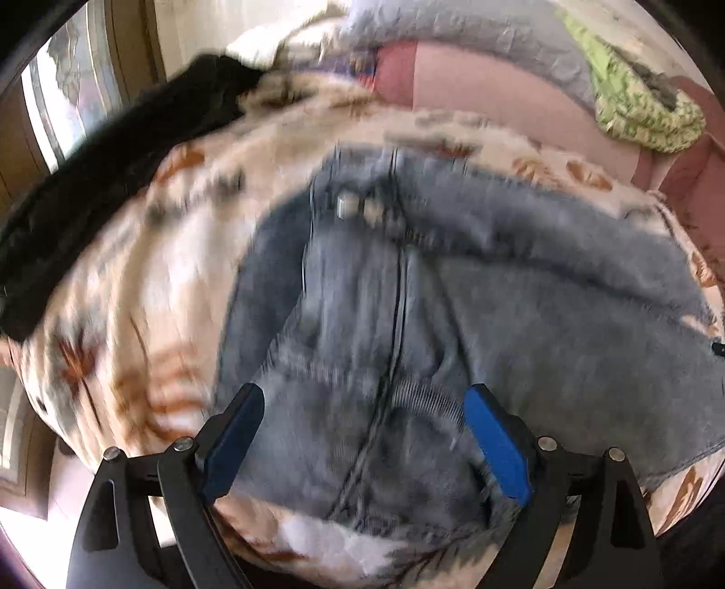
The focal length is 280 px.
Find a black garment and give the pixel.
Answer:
(113, 181)

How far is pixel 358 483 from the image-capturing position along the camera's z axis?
0.10 m

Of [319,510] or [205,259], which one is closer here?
[319,510]

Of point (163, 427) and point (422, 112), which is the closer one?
point (163, 427)

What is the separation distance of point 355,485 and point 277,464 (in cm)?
3.7

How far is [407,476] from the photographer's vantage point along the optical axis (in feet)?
0.35

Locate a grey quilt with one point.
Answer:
[453, 32]

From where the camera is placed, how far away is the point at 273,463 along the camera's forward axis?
11.0 centimetres

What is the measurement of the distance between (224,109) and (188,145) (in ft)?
0.57

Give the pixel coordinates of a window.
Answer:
(59,113)

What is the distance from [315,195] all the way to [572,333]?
211mm

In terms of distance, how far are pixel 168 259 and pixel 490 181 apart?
26.7 centimetres

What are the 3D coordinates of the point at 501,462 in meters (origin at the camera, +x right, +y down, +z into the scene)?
(0.043, 0.047, 0.069)

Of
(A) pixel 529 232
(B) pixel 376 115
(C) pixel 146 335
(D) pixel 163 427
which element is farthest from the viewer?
(B) pixel 376 115

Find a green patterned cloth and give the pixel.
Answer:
(643,113)

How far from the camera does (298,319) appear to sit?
15.1 centimetres

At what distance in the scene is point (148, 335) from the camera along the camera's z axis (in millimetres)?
152

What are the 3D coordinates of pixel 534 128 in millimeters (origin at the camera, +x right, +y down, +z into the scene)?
(390, -412, 434)

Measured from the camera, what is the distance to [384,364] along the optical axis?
13.2cm

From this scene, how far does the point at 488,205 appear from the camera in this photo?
0.17 m

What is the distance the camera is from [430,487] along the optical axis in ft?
0.34
